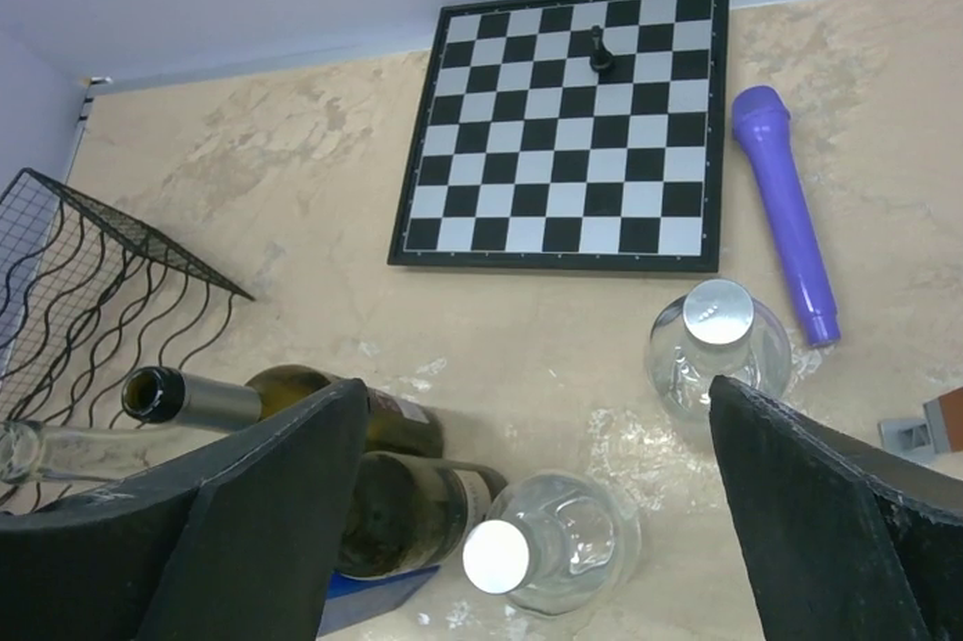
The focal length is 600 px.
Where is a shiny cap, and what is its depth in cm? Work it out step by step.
Pixel: (718, 302)
Opposite edges: (683, 312), (754, 312)
Size in pixels = 754 - 683 = 71 px
True size ≈ 3.2 cm
Distance from the camera = focal length * true size / size in pixels = 600 * 3.2 / 71 = 27.0 cm
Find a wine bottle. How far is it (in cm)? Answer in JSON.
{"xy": [168, 398], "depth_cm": 29.2}
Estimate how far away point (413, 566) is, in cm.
36.6
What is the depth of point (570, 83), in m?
0.607
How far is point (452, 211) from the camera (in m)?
0.598
